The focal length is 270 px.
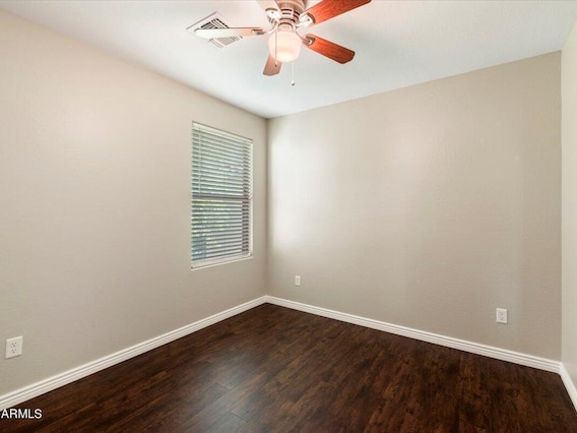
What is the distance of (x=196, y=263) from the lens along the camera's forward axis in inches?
118

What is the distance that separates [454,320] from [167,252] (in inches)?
112

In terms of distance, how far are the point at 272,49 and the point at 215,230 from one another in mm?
2148

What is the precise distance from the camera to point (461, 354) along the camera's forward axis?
2.43 metres

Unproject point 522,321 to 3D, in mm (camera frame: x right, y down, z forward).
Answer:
(1959, 878, 2244)

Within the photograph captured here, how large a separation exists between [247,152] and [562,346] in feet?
11.8

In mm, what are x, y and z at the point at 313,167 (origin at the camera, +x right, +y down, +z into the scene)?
(318, -624, 3446)

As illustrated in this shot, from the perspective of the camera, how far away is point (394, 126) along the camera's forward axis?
2855 mm

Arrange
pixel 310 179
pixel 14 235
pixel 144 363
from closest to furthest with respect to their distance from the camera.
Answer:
pixel 14 235 < pixel 144 363 < pixel 310 179

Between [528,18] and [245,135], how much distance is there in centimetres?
279

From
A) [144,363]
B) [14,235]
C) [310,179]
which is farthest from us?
[310,179]

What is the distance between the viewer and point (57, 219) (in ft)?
6.63

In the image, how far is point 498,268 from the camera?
2338mm

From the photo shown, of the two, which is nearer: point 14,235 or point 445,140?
point 14,235

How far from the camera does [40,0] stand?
171 centimetres

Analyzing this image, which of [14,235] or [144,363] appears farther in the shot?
[144,363]

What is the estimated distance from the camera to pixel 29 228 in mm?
1903

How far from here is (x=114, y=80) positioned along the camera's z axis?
2.32m

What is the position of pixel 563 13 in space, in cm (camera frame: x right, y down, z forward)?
(175, -129, 170)

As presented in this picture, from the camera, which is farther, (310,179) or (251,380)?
(310,179)

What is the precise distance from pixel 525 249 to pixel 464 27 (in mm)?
1783

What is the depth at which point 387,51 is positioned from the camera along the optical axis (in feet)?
7.11

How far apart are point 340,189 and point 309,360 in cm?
184
